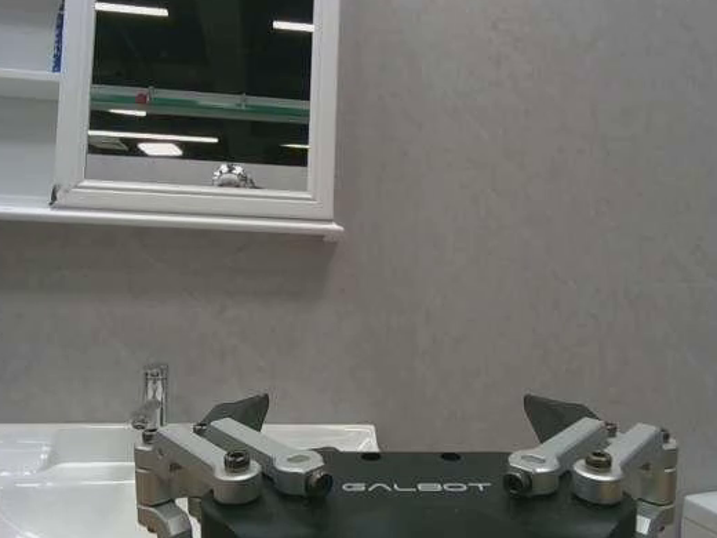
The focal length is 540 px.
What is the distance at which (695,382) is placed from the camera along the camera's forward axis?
1.178 meters

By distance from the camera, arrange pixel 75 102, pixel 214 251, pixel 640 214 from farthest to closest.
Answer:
1. pixel 640 214
2. pixel 214 251
3. pixel 75 102

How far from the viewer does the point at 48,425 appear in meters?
0.996

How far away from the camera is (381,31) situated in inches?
44.27

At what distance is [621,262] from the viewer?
1.170m

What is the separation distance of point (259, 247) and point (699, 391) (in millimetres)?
1019

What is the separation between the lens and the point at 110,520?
2.886 ft

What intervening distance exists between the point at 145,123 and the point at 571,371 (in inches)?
38.78

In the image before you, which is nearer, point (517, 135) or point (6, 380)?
point (6, 380)

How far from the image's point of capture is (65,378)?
3.329 ft

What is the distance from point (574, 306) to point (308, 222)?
605 mm

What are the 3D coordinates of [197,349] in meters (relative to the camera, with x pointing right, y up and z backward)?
(-0.311, -0.157, -1.047)

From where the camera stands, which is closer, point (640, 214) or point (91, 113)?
point (91, 113)

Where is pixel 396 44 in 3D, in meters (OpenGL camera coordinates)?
(0.079, 0.467, -1.128)

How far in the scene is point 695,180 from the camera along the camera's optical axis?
1.197 meters

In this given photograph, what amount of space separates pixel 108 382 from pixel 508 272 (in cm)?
82.6

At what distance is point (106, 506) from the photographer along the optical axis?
88.5cm

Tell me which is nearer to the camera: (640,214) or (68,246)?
(68,246)

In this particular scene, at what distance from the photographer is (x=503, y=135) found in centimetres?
115.0

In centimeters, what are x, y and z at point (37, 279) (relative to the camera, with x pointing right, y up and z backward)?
(-60.2, -2.0, -101.9)

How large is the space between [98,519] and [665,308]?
1.196m

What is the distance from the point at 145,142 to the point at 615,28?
1.025 m

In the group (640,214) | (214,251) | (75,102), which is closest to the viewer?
(75,102)
